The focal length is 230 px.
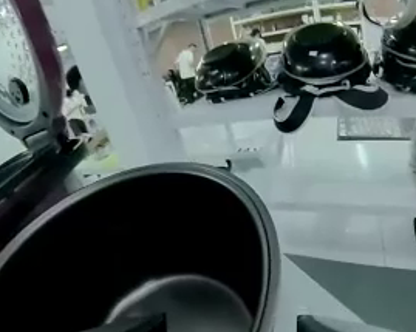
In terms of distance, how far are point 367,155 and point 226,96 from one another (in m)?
0.789

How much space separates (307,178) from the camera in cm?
105.7

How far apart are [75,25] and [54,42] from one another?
2.523 ft

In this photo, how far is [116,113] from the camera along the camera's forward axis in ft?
3.180

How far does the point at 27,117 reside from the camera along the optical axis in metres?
0.329

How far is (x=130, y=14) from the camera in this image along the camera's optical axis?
0.841 m

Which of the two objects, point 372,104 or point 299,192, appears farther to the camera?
point 299,192

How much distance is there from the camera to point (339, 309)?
0.186 metres

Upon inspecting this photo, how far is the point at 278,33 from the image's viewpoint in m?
4.911

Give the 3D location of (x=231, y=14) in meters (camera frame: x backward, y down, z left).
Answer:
(-1.218, -0.845, -0.116)

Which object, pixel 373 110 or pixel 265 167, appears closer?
pixel 373 110

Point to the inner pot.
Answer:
(111,252)

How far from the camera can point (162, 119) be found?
1045 millimetres

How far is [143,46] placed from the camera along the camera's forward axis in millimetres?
898

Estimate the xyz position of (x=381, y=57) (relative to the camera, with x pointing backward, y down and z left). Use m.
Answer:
(-0.758, -0.447, -0.656)

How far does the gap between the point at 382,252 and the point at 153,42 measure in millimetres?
1516

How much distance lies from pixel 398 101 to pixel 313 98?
0.888 feet

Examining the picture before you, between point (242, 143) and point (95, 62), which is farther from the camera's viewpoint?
point (242, 143)
